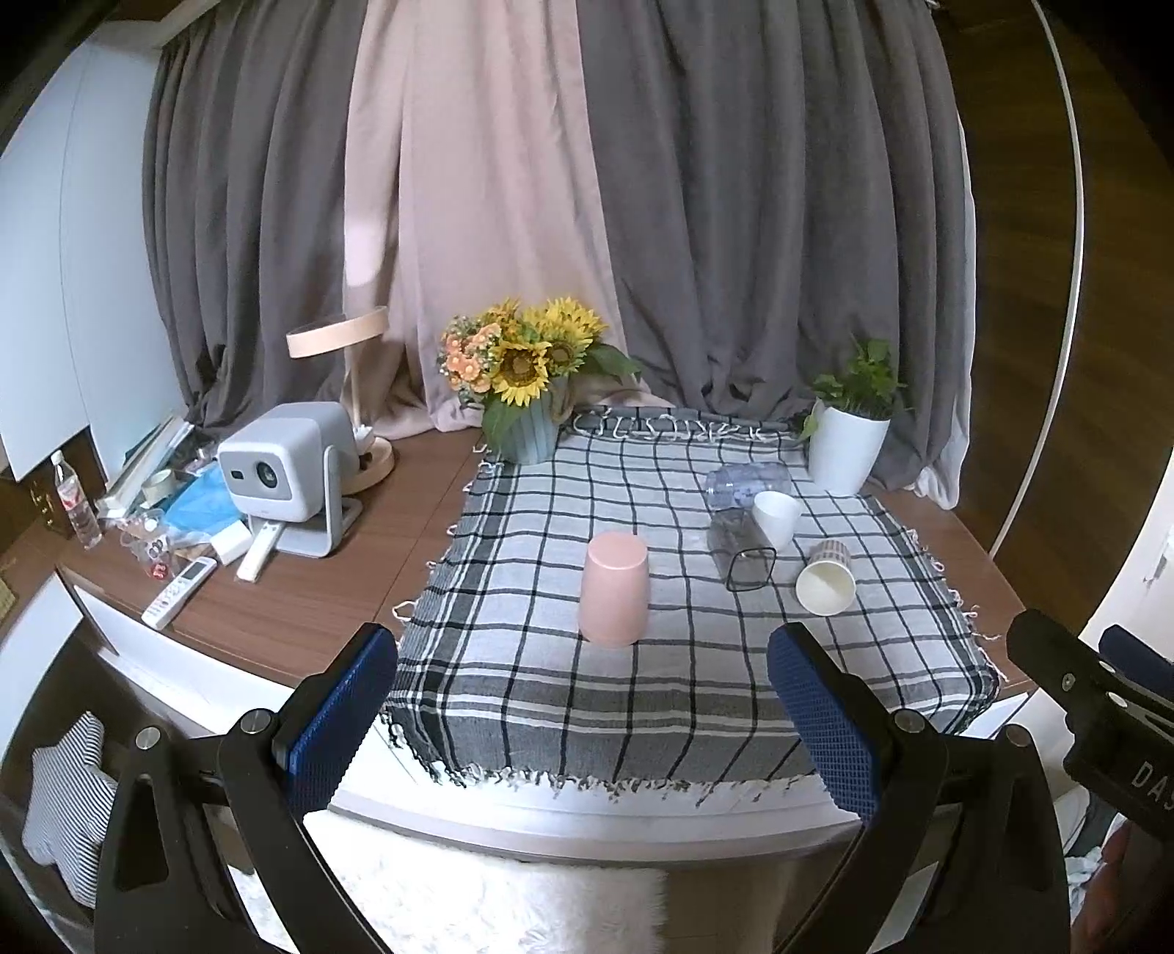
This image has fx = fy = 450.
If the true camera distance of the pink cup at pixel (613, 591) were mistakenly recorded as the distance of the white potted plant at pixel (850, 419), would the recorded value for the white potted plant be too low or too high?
too low
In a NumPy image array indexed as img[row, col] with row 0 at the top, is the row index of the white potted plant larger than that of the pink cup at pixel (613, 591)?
no
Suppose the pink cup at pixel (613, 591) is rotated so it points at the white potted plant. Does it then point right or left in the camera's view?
right
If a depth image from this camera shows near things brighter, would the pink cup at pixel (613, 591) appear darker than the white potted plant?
no
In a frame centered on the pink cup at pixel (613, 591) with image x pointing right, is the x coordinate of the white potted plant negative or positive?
positive
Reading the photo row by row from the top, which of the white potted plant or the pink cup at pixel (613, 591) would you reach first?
the white potted plant
